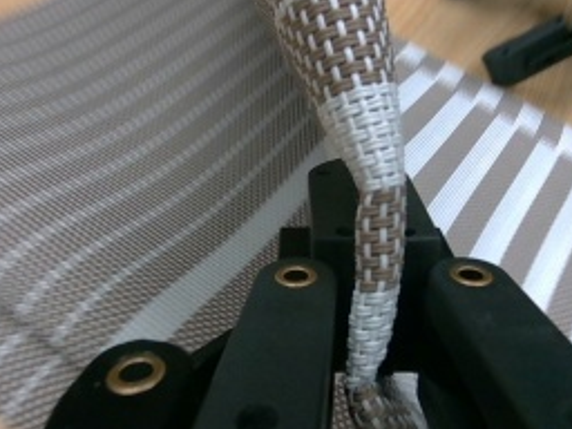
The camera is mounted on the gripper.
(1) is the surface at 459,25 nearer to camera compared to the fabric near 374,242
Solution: No
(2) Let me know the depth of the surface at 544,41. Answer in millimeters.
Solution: 236mm
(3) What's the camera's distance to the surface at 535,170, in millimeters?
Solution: 227mm
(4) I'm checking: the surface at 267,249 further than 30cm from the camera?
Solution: No
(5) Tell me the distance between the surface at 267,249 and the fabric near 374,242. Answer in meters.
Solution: 0.102m
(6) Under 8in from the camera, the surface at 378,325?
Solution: Yes
